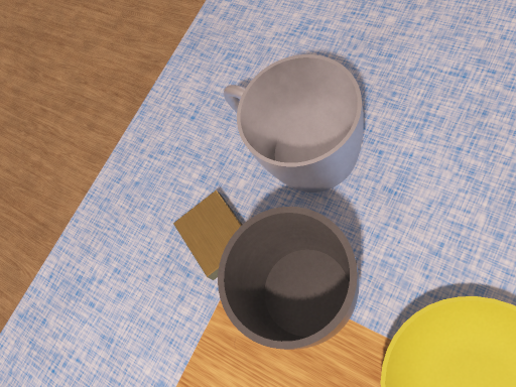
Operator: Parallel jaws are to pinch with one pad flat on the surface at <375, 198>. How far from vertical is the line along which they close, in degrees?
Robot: 0
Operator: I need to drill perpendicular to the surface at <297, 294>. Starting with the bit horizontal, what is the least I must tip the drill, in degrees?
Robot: 90
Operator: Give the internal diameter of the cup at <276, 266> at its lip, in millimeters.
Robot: 84
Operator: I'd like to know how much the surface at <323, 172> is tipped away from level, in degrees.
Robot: 86
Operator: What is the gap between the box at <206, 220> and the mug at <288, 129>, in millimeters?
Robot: 48
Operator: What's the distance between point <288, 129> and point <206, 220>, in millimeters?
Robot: 113
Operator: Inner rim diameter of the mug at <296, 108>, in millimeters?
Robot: 89
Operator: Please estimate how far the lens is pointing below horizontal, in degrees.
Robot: 64
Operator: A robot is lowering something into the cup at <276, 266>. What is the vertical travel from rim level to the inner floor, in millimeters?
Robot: 74
